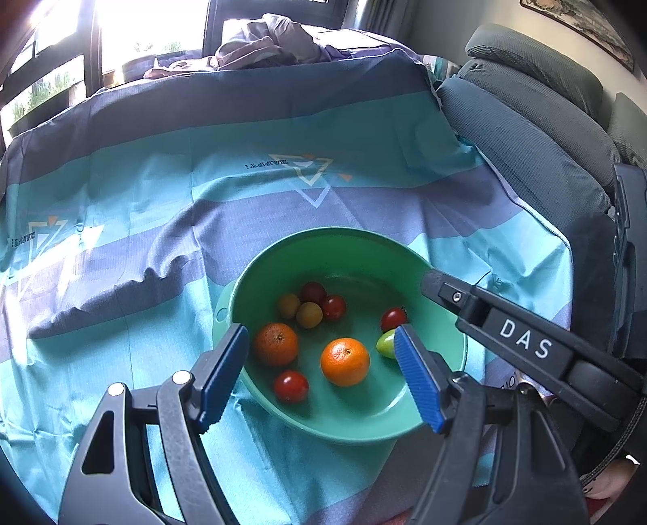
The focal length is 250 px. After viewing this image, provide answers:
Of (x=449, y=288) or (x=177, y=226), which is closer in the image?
(x=449, y=288)

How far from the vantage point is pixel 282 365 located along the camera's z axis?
0.21m

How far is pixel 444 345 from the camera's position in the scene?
0.21 meters

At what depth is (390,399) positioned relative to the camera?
0.683ft

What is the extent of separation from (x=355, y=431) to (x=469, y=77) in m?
1.02

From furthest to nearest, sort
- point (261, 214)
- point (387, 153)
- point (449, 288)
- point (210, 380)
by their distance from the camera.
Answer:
point (387, 153)
point (261, 214)
point (449, 288)
point (210, 380)

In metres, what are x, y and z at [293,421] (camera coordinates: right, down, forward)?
(-0.019, 0.095, 0.127)

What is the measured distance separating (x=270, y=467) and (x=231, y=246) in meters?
0.26

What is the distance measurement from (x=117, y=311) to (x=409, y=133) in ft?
2.14

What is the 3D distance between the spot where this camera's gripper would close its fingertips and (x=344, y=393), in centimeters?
12.2

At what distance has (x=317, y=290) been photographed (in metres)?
0.27

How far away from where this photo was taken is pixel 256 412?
16.8 cm

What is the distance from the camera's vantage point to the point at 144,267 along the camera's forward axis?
0.23 metres

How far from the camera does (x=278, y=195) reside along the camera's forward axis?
1.283 ft

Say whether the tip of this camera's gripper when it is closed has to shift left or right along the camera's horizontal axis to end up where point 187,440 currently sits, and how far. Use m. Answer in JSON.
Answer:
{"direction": "left", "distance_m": 0.036}

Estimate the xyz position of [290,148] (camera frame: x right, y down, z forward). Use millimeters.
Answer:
(-74, -256, 501)

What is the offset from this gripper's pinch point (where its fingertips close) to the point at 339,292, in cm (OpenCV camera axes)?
(1.8, -0.3, 15.1)

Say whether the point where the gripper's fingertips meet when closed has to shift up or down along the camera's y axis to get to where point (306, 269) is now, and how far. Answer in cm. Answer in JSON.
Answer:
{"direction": "up", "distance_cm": 2.9}

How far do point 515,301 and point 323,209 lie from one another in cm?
39.2

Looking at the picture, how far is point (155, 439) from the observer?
0.476 feet

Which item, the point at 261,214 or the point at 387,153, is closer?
the point at 261,214

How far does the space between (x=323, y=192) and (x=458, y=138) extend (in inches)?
16.89

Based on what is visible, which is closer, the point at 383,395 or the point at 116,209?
the point at 383,395

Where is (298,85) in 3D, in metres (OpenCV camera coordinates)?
(-0.057, -0.393, 0.439)

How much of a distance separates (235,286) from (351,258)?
133 millimetres

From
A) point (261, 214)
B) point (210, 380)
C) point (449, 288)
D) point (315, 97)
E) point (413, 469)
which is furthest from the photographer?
point (315, 97)

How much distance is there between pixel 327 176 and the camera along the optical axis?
46.3cm
